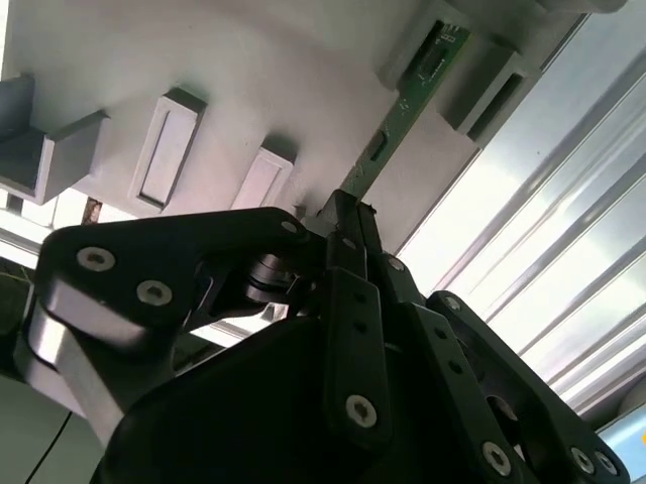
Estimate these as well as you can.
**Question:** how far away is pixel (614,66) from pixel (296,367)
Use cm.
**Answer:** Close to 19.6 centimetres.

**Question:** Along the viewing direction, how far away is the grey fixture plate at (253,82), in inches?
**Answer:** About 7.0 inches.

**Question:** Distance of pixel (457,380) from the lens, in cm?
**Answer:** Somewhere near 8.1 centimetres.

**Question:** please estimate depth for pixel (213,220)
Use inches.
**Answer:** It's 4.0 inches away.

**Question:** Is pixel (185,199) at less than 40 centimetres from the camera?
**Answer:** yes

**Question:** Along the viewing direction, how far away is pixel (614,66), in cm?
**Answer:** I'd estimate 17.6 centimetres.

